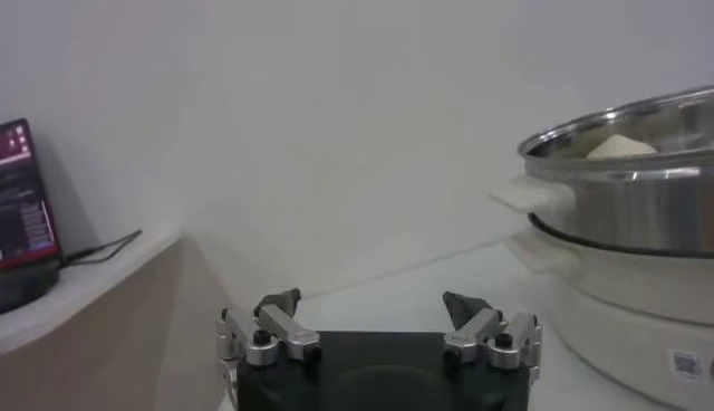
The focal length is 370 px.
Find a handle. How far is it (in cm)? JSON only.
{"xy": [529, 194], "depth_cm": 32.6}
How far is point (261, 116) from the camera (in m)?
0.629
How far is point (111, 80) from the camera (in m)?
0.613
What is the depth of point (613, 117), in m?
0.430
